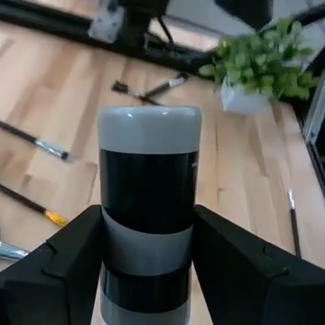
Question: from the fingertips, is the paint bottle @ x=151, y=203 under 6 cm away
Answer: yes

